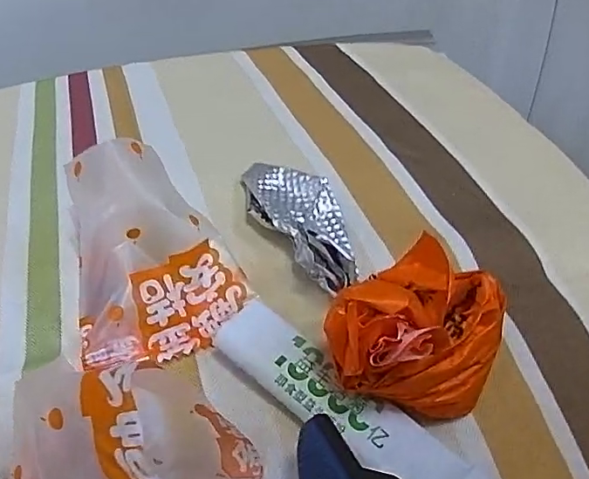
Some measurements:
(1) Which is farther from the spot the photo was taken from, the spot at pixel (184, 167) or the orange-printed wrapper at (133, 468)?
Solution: The spot at pixel (184, 167), I'd say.
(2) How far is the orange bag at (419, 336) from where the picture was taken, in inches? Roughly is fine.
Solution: It's 5 inches away.
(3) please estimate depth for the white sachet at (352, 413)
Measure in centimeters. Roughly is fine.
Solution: Estimated at 14 centimeters.
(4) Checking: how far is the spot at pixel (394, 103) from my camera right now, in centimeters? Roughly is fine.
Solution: About 28 centimeters from the camera.
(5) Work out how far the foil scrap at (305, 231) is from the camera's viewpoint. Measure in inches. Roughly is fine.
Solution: About 7 inches.
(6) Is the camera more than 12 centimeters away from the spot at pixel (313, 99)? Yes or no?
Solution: Yes
